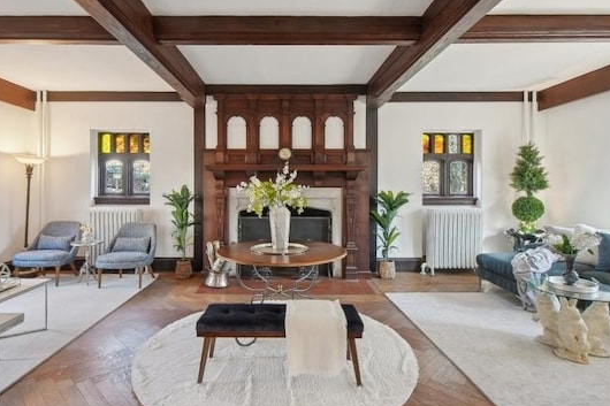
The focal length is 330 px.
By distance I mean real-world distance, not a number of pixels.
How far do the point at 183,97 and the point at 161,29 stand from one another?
5.40ft

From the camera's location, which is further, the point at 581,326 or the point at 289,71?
the point at 289,71

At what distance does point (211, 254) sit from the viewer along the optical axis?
476 centimetres

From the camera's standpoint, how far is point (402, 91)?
17.4 ft

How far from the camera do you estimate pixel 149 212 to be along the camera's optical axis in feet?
17.2

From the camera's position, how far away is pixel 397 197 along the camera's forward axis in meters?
5.05

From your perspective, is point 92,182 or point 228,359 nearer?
point 228,359

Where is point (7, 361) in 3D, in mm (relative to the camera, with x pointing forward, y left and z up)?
(2501, 2287, -1215)

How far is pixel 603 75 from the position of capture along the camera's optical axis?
14.4 feet

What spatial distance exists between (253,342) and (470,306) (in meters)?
2.57

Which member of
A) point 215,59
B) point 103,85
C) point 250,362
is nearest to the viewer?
point 250,362

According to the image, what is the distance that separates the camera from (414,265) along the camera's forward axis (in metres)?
5.49

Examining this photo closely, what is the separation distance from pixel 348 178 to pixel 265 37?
8.62ft

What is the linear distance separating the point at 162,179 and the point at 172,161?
13.1 inches

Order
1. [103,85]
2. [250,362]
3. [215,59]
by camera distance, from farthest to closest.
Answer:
[103,85], [215,59], [250,362]

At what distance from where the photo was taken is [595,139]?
4661mm

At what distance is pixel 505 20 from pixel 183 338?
399 cm

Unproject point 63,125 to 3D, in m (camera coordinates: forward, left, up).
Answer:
(5.14, 3.91, 1.25)

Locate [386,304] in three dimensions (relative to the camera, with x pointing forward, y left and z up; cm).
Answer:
(396, -94, -117)

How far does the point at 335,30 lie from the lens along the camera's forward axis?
2.87 m

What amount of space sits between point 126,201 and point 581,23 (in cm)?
612

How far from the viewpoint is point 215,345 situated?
9.15ft
